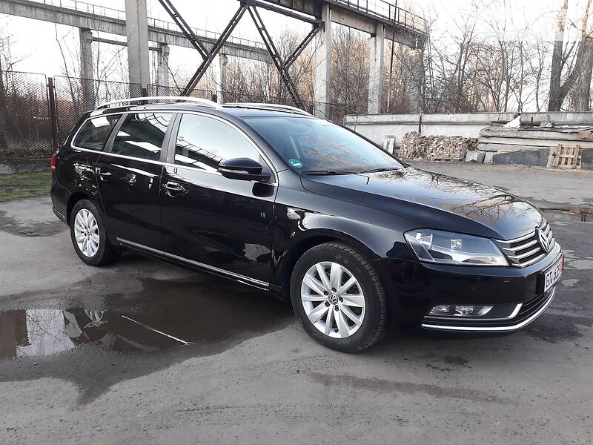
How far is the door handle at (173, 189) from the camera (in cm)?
328.4
